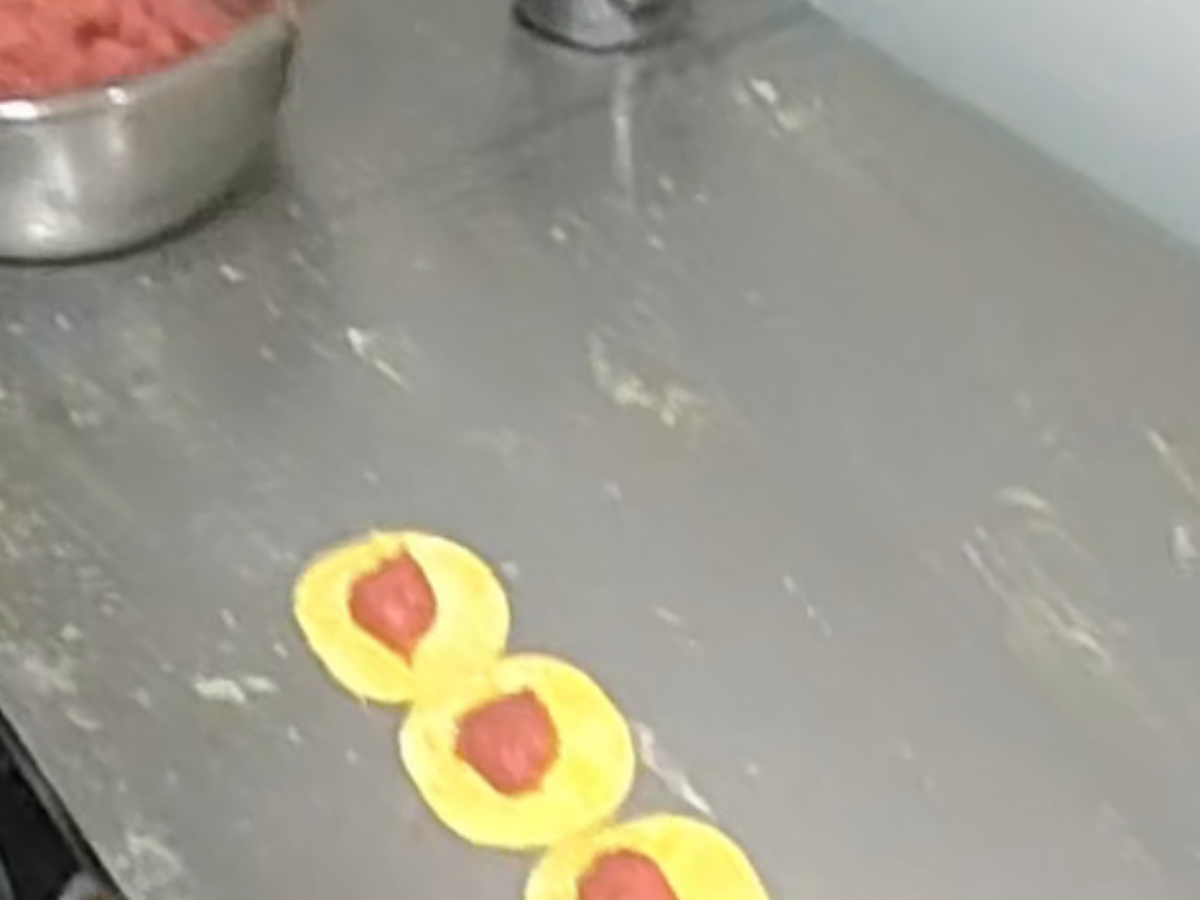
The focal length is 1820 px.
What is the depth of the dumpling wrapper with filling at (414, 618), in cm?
73.9
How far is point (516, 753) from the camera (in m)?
0.685
